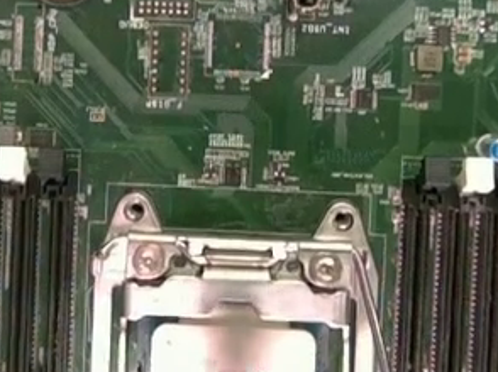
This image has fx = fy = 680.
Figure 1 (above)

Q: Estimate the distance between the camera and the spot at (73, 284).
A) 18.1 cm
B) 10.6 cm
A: A
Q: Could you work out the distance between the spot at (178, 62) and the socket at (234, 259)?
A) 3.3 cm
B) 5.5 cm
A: B
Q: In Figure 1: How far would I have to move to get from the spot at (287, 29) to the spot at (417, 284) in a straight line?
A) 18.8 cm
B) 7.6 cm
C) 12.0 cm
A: B
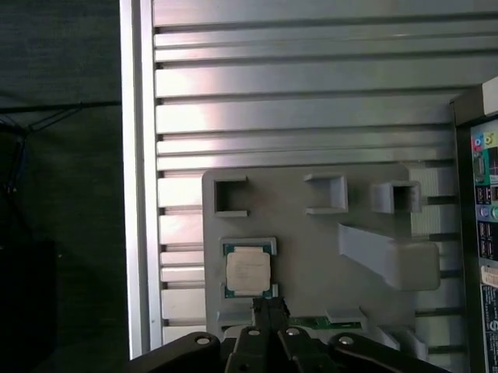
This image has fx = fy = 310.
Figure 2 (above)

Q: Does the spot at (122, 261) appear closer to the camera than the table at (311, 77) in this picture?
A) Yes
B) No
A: B
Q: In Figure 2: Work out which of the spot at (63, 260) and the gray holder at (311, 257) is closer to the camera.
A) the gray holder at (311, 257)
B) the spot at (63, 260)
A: A
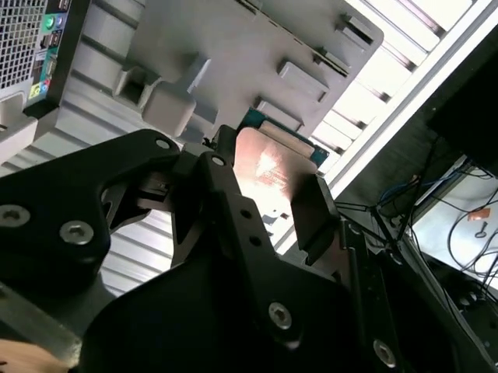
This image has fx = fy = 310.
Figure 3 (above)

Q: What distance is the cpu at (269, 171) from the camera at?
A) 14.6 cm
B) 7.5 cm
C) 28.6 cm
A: A
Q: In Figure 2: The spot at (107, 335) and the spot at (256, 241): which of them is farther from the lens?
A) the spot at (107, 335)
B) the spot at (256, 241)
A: A
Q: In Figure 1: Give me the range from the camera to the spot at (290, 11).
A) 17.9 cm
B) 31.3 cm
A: A
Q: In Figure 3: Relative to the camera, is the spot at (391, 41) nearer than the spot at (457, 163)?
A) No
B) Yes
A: B
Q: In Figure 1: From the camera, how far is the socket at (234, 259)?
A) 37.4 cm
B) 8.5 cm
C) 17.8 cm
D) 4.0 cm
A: C
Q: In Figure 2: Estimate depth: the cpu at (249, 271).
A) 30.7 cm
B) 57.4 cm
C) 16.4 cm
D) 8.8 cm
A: A
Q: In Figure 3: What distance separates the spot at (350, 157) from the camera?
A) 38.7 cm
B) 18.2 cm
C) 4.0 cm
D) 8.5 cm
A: A
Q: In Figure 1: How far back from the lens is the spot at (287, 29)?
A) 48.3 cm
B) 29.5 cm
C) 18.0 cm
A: C
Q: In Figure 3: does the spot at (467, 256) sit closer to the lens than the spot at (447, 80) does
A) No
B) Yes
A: A
